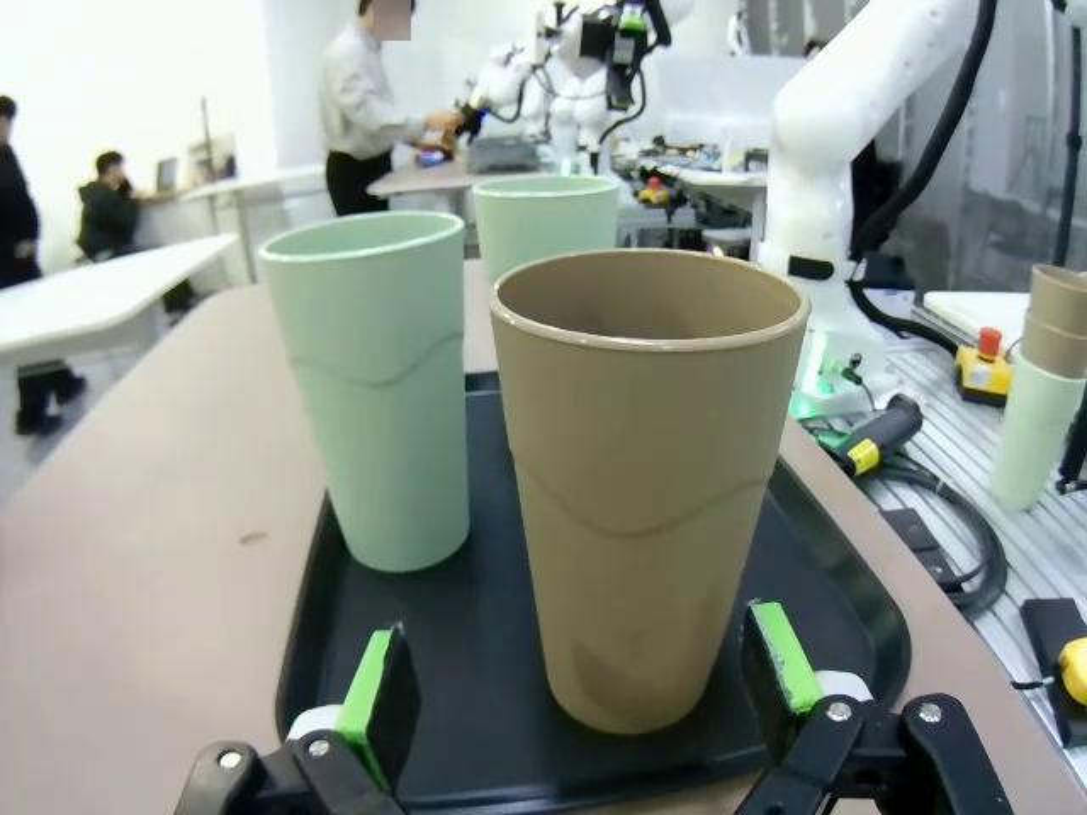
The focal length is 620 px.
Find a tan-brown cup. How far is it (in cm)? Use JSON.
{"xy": [654, 493], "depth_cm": 14.5}
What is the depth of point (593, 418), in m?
0.138
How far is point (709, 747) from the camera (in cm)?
20.2
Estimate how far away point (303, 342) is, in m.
0.229
